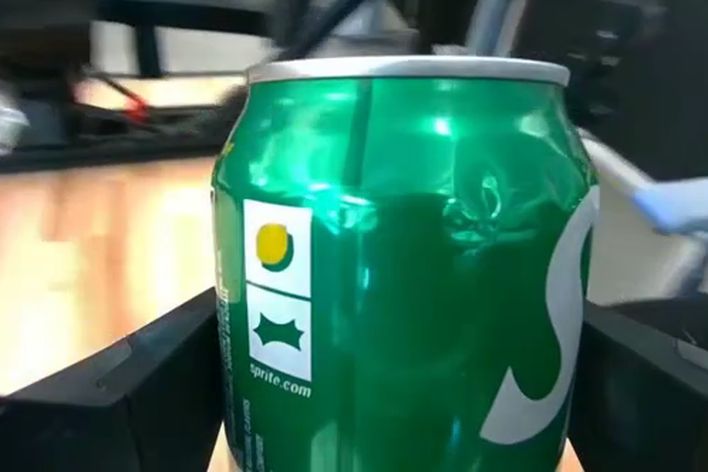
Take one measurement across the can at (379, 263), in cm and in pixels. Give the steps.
Real size ≈ 5.9 cm
Opposite edges: (216, 263), (587, 263)
Size in the image = 587 - 216 = 371 px
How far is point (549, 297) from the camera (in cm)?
6.6
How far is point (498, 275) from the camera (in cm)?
6.2
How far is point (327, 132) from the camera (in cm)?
6.4
